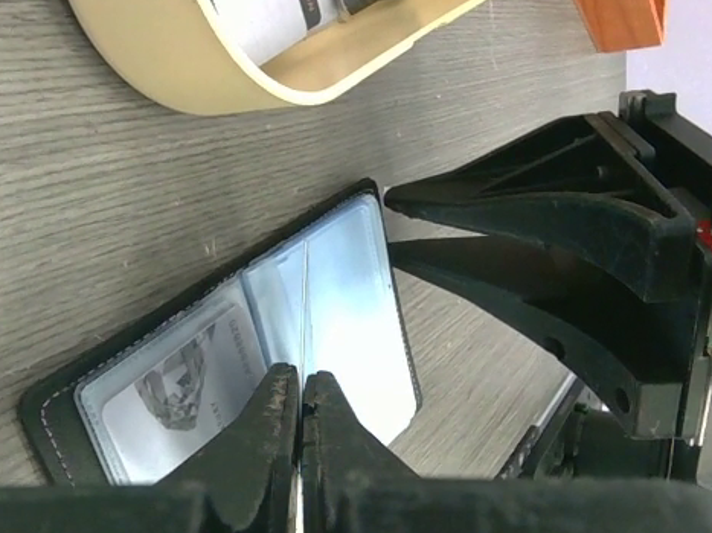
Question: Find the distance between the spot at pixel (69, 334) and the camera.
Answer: 14.7 cm

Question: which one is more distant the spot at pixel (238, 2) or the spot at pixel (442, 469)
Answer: the spot at pixel (442, 469)

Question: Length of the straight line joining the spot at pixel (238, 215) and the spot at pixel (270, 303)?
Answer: 2.9 cm

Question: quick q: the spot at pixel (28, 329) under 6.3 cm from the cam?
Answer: no

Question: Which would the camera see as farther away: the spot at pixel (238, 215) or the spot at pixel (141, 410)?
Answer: the spot at pixel (238, 215)

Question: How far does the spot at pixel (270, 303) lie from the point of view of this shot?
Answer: 20.3 cm

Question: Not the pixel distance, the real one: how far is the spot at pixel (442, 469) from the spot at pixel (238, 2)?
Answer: 24.8 cm

